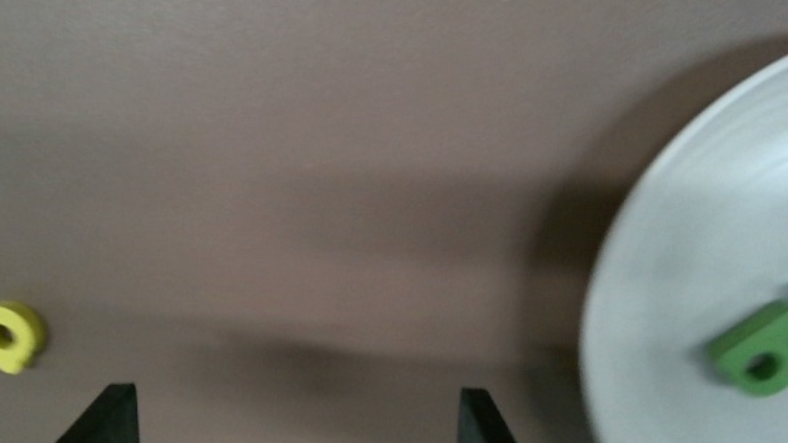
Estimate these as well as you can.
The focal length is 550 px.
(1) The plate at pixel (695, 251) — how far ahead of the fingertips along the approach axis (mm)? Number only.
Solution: 28
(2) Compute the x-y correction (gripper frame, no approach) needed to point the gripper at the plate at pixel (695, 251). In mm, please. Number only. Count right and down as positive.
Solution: [135, -39]
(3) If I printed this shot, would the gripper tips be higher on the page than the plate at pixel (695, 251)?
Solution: no
